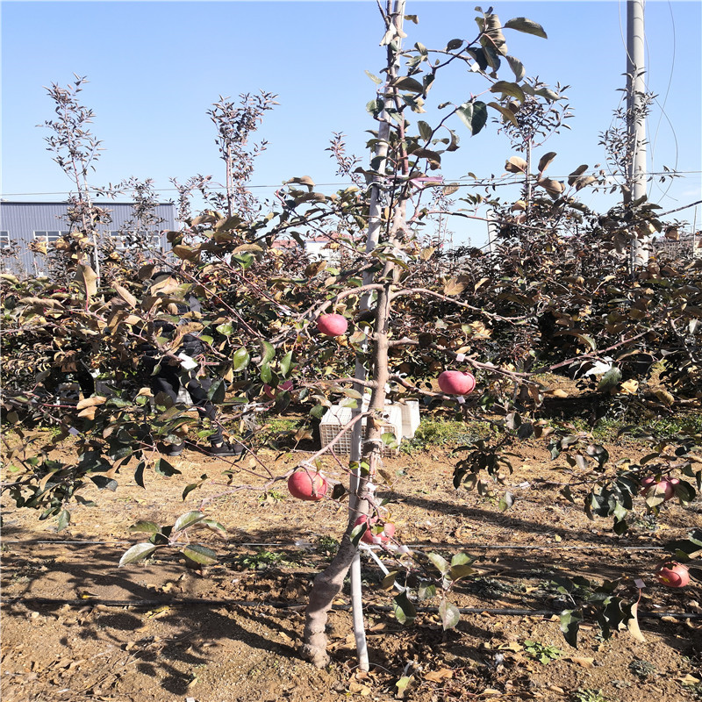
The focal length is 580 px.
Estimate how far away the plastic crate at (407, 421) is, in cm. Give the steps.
Edge pixels: (405, 400), (412, 438)
Real size ≈ 30.8 cm
Size in the image = √((412 − 405)² + (438 − 400)²) = 39 px
Depth = focal length × real size / size in the image = 580 × 30.8 / 39 = 458.1 cm
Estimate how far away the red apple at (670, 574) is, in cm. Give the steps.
Edge pixels: (655, 574), (689, 574)
Real size ≈ 10.5 cm
Size in the image = 689 − 655 = 34 px
Depth = focal length × real size / size in the image = 580 × 10.5 / 34 = 179.1 cm
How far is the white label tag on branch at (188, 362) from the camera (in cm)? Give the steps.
Edge pixels: (179, 353), (193, 369)
Real size ≈ 5.5 cm
Size in the image = √((193 − 179)² + (369 − 353)²) = 21 px
Depth = focal length × real size / size in the image = 580 × 5.5 / 21 = 151.9 cm
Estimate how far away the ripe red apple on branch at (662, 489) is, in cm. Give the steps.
Edge pixels: (641, 483), (679, 483)
Real size ≈ 11.4 cm
Size in the image = 679 − 641 = 38 px
Depth = focal length × real size / size in the image = 580 × 11.4 / 38 = 174.0 cm
